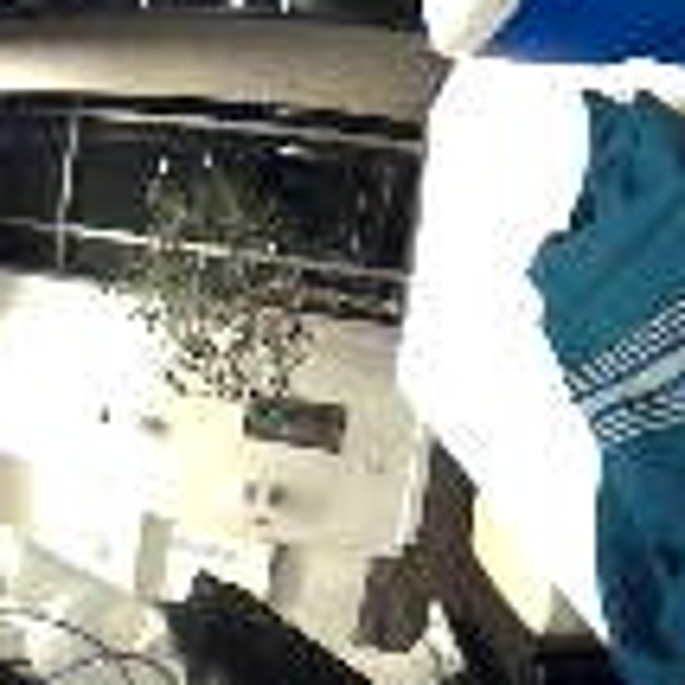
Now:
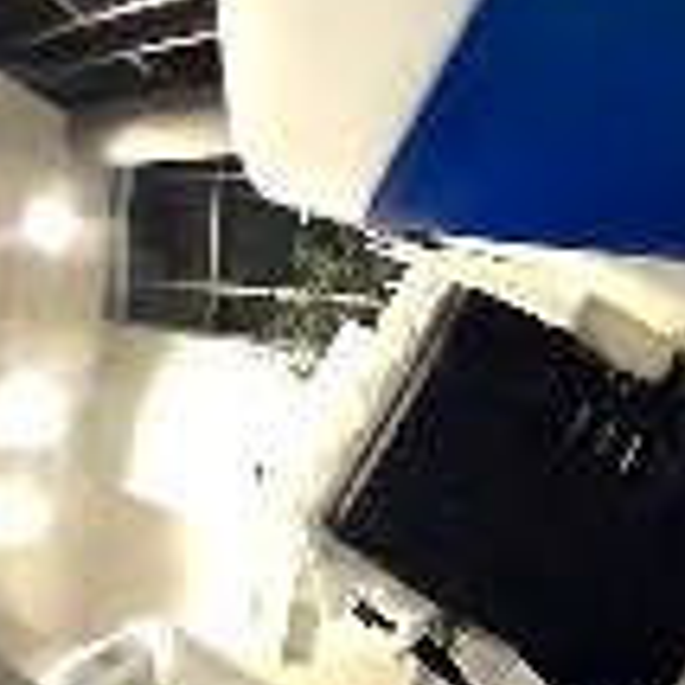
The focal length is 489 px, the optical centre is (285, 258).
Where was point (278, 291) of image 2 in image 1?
[127, 235]
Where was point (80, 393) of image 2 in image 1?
out of view
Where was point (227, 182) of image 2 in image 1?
[84, 118]
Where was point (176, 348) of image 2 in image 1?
[21, 290]
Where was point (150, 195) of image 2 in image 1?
[3, 126]
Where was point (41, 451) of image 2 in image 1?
out of view
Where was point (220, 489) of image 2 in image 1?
[64, 435]
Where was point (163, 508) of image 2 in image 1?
[6, 453]
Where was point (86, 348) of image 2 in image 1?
out of view
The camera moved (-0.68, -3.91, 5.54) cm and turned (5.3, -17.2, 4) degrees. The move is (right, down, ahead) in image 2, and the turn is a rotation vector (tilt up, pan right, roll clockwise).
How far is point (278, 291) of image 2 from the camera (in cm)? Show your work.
In image 1: (127, 235)
Lens distortion: small
Without the rotation = (127, 235) rotated by (-5.3, 17.2, -4) degrees = (279, 286)
Shift in y = 286 - 291 = -5 px, too small to triangulate
Estimated depth: about 384.2 cm
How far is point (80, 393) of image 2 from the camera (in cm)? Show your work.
In image 1: out of view, so can't triangulate
Estimated depth: about 384.4 cm
